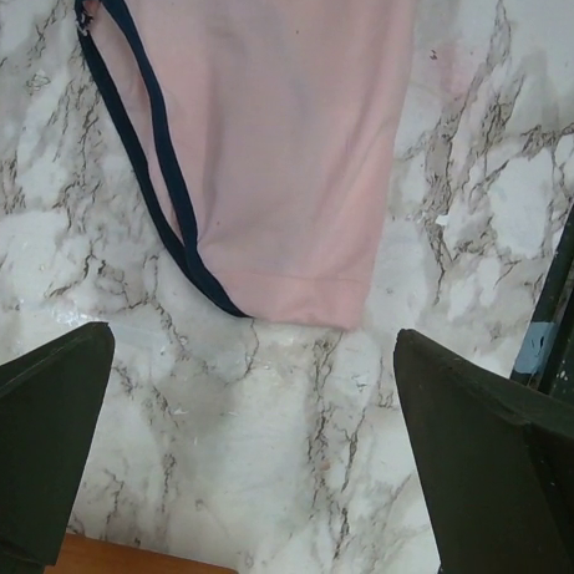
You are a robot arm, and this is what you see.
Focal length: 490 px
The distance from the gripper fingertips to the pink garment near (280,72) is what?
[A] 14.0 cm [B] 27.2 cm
[A]
